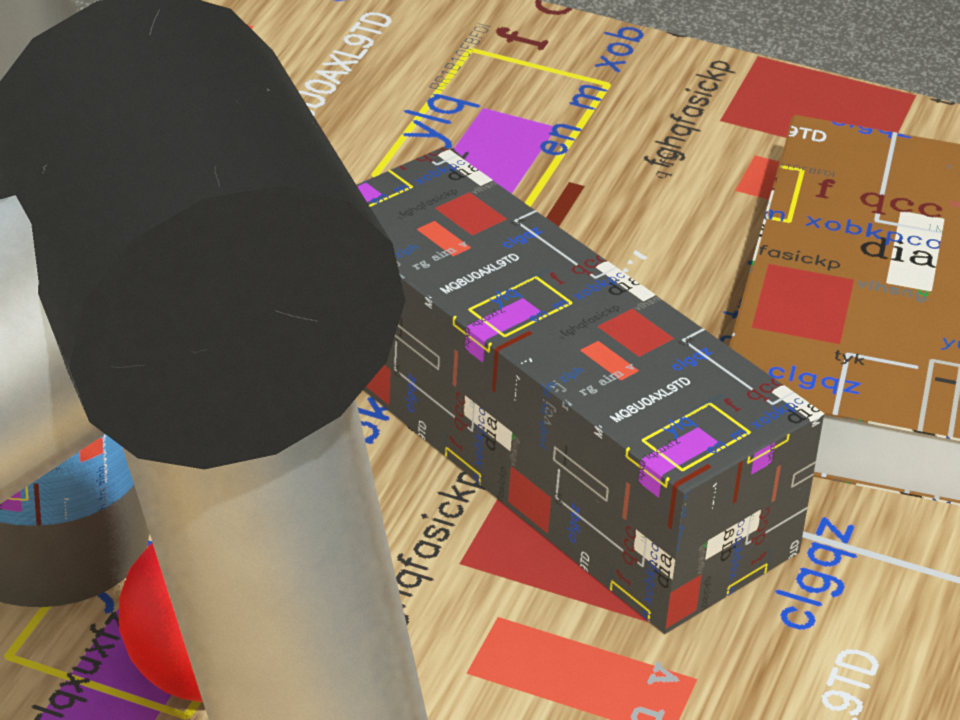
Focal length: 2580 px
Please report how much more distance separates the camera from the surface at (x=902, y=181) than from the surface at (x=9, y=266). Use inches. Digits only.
22.8

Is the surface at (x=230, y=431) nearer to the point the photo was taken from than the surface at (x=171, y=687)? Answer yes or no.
yes

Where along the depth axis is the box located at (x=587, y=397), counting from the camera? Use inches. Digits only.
36.5

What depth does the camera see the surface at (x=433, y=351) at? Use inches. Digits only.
38.6

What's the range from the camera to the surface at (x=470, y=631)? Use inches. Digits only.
36.6

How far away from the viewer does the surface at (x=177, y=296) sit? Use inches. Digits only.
20.1

